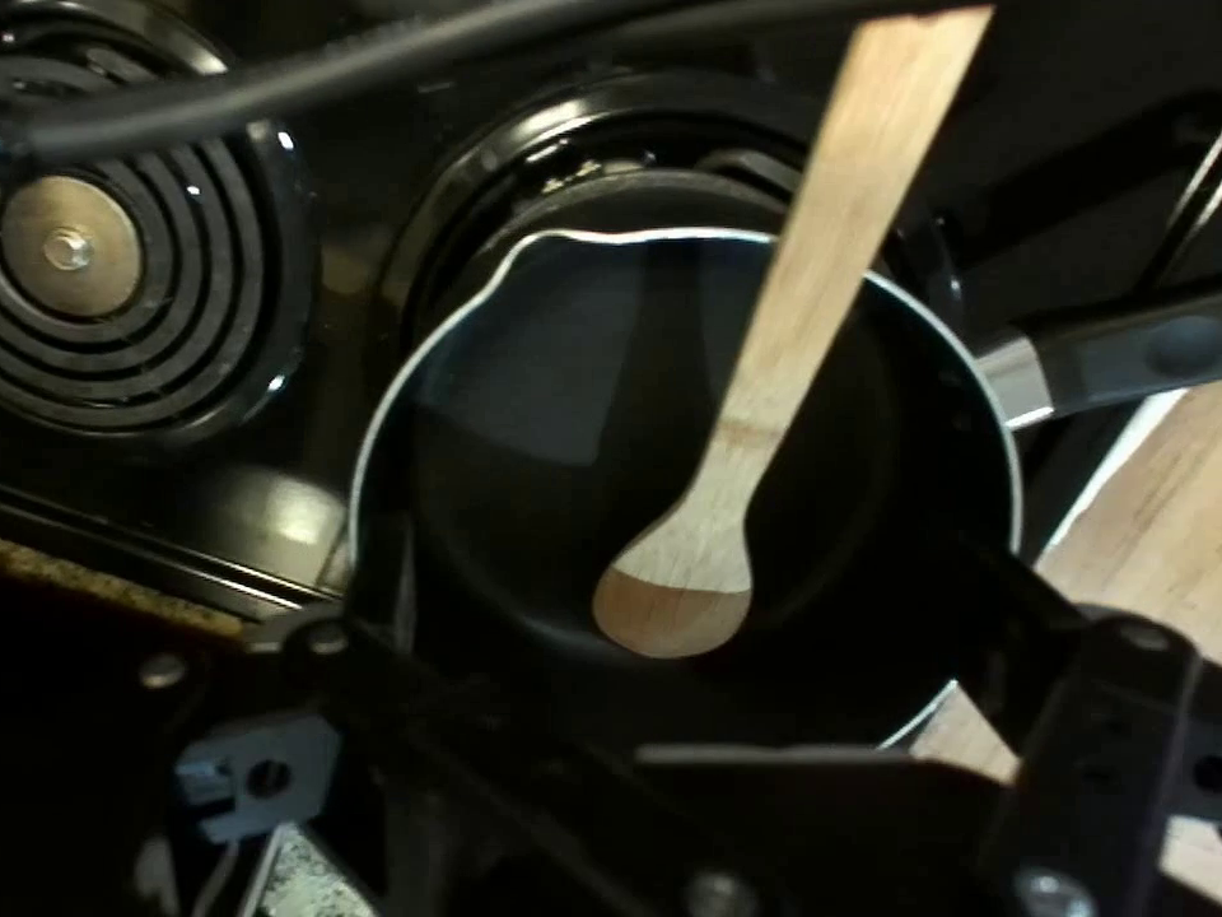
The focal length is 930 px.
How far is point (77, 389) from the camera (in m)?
0.38
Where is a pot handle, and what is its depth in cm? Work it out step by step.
Position in the image: (1211, 329)
Opposite edges: (1137, 295), (1161, 392)
Apparent size = √((1161 - 1137)² + (392 - 295)²) = 100 px
Real size ≈ 3.0 cm
Depth = focal length · real size / apparent size = 930 · 3.0 / 100 = 27.9 cm
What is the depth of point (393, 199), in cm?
35.4
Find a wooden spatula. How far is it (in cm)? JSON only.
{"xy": [674, 587], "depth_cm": 35.1}
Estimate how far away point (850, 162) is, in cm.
20.9
